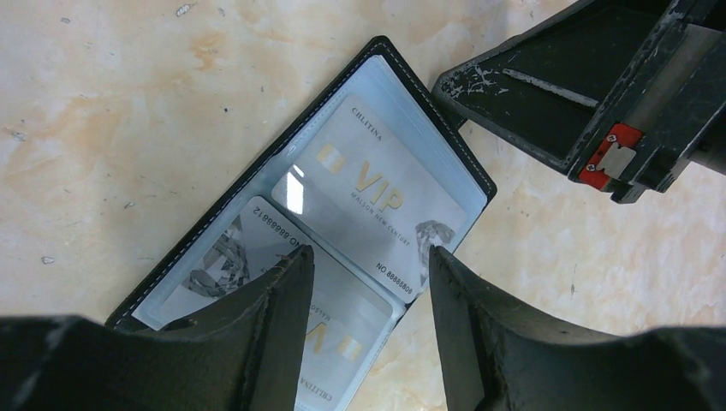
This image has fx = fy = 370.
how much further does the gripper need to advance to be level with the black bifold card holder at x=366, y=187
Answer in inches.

The black bifold card holder at x=366, y=187 is 1.1 inches ahead.

